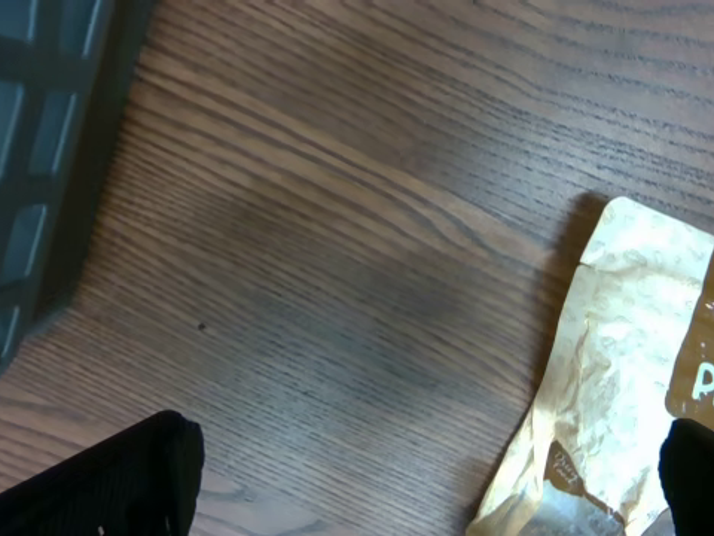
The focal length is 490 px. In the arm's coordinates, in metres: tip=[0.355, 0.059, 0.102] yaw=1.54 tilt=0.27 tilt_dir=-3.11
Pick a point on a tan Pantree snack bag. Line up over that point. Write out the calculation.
Tan Pantree snack bag: at (702, 337)
Going straight down, the gripper lands at: (428, 300)
Offset right in the picture ≈ 0.099 m
Offset up in the picture ≈ -0.004 m
Picture right, in the arm's axes = (cos(yaw), sin(yaw)) = (cos(1.54), sin(1.54)) = (0.031, 1.000)
Picture up, in the arm's axes = (-sin(yaw), cos(yaw)) = (-1.000, 0.031)
Move = offset right × picture right + offset up × picture up = 0.099 × (0.031, 1.000) + (-0.004) × (-1.000, 0.031) = (0.007, 0.099) m
Goal = tip + move = (0.355, 0.059) + (0.007, 0.099) = (0.362, 0.158) m
Distance to move = √(0.007² + 0.099²) = 0.099 m
Lined up to begin with (within 0.02 m)? 0.099 ≥ 0.02, so no
